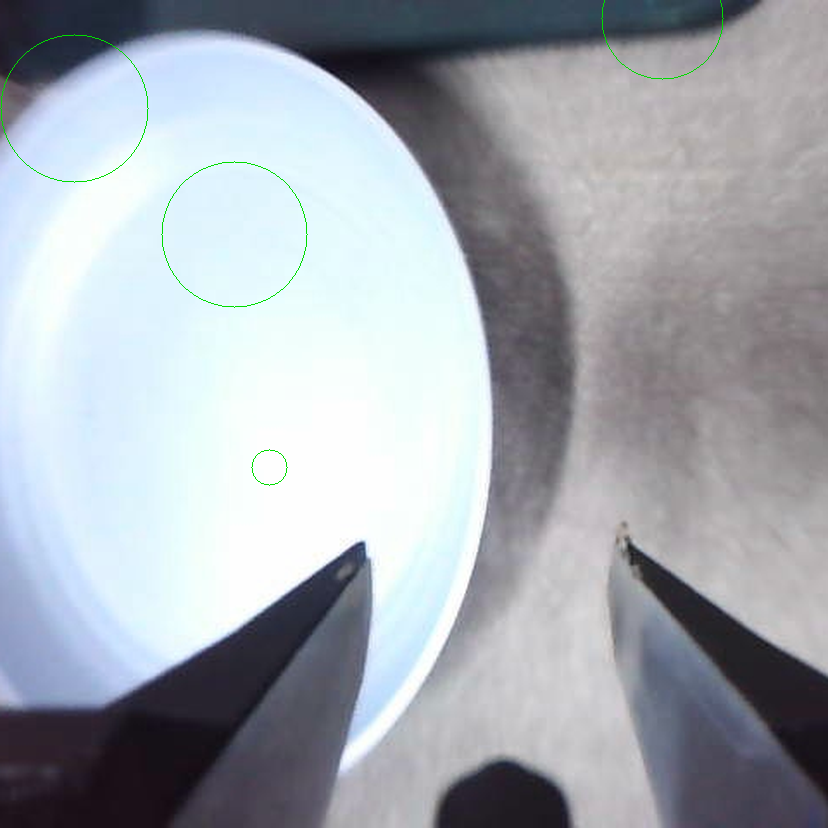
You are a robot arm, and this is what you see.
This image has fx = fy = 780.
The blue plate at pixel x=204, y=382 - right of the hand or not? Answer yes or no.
No
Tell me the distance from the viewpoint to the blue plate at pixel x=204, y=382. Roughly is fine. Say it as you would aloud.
Twenty-three centimetres
